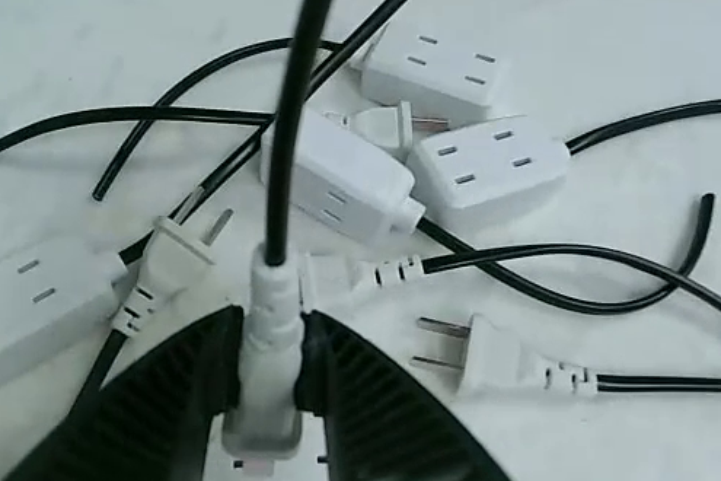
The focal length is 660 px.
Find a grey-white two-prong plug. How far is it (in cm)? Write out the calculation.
Pixel: (495, 362)
Edge pixels: (503, 394), (504, 330)
Apparent size = √((504 - 503)² + (394 - 330)²) = 64 px
True size ≈ 1.9 cm
Depth = focal length · true size / apparent size = 660 · 1.9 / 64 = 19.6 cm
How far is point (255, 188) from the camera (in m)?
0.238
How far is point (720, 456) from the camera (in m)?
0.187
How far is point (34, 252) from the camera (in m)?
0.207
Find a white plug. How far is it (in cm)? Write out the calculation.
Pixel: (482, 174)
Edge pixels: (413, 191), (569, 154)
Apparent size = √((569 - 413)² + (191 - 154)²) = 160 px
True size ≈ 5.2 cm
Depth = focal length · true size / apparent size = 660 · 5.2 / 160 = 21.4 cm
